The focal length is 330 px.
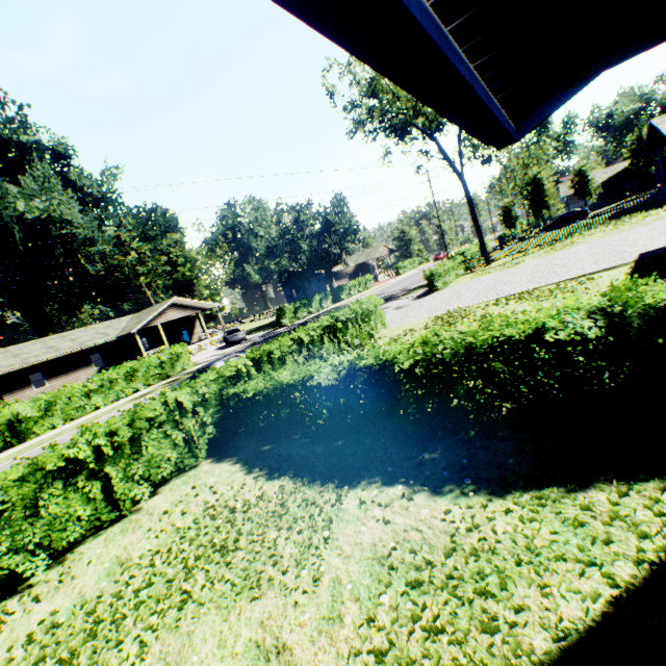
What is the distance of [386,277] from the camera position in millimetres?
66875

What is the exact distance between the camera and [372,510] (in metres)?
4.99

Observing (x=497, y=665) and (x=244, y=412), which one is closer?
(x=497, y=665)

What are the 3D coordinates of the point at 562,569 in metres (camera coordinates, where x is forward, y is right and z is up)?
(3.05, 2.10, -2.17)

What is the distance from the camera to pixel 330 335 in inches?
554

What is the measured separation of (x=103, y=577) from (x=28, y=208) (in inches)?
1951

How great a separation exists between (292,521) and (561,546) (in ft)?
12.3

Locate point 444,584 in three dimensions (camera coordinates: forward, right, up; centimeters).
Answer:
(337, 113, -254)

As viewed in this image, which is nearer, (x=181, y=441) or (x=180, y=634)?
(x=180, y=634)

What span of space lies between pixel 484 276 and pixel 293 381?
72.9 ft

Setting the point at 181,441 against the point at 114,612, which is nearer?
the point at 114,612

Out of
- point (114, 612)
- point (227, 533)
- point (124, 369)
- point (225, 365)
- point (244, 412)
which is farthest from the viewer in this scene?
point (124, 369)

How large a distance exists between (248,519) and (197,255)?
6500 centimetres

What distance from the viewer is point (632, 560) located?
277 cm

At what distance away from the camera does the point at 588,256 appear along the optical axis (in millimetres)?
15727

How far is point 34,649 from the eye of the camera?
15.2 ft

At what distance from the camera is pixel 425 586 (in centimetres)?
349

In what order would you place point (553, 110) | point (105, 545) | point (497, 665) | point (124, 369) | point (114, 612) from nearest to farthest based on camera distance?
point (497, 665) → point (553, 110) → point (114, 612) → point (105, 545) → point (124, 369)

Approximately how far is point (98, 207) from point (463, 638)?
75.5m

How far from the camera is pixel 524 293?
1341cm

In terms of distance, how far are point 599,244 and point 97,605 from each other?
78.2 feet

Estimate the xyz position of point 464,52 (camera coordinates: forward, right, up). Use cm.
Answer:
(164, 65, 138)

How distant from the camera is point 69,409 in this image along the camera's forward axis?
66.7 ft
